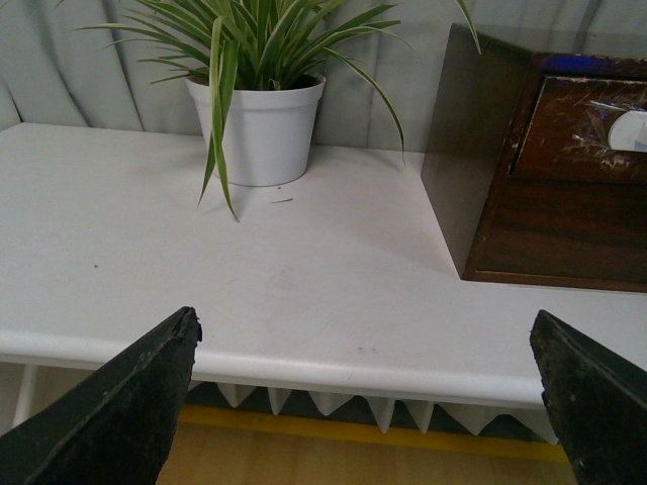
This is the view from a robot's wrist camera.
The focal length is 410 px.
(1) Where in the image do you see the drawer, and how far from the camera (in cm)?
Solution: 576,130, 31.4 cm
